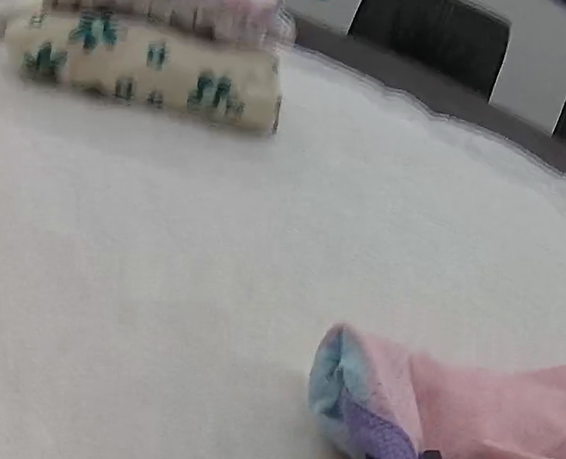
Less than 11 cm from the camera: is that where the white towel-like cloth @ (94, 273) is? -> No
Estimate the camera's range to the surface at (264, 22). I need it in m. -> Approximately 0.350 m
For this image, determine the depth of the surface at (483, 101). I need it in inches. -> Approximately 40.9 in
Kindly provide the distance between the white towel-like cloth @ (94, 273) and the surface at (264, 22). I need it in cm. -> Approximately 20.8 cm
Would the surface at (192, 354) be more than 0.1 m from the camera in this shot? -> Yes
